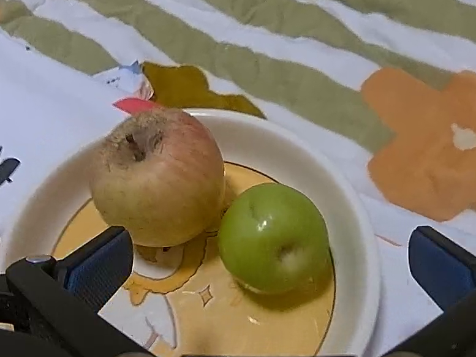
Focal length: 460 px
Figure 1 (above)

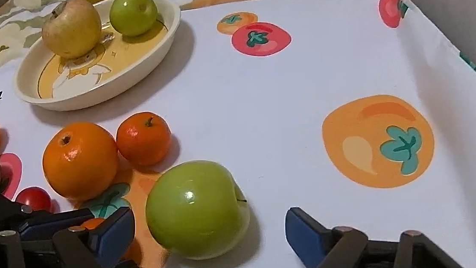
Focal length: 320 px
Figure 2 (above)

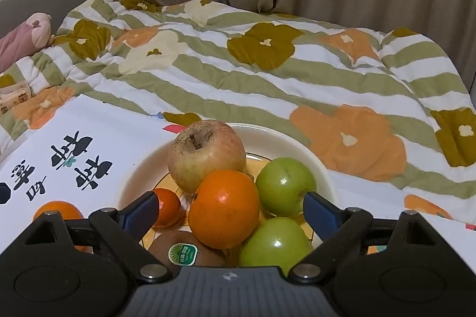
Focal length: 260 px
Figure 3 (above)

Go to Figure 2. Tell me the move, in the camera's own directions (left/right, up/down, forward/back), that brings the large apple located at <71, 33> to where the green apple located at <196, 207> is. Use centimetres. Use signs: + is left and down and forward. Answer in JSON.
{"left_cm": -14.3, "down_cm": 14.6, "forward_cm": -16.4}
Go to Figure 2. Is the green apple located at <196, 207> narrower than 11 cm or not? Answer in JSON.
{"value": true}
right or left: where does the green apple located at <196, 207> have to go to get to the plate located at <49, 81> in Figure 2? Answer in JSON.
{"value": "left"}
